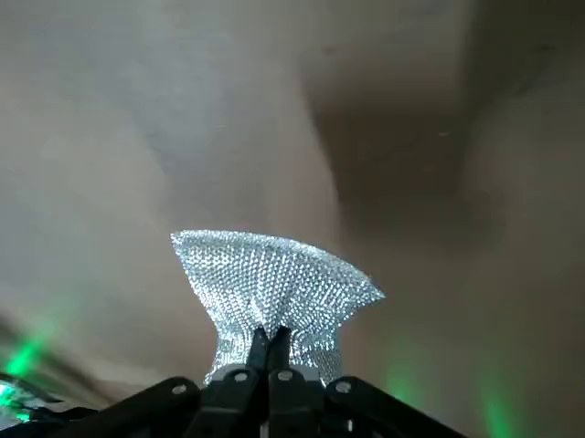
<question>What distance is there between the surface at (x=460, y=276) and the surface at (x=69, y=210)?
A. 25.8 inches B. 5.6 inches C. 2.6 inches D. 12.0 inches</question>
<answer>D</answer>
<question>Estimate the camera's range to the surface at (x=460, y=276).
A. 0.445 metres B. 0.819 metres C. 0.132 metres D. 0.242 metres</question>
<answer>D</answer>
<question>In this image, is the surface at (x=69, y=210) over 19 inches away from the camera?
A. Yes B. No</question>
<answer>B</answer>
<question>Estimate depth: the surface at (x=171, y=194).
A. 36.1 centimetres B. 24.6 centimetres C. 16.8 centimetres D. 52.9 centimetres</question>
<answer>B</answer>
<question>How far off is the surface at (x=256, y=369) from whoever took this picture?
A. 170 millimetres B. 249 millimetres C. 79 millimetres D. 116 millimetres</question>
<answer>D</answer>
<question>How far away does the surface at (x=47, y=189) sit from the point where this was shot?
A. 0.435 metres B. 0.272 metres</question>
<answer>B</answer>
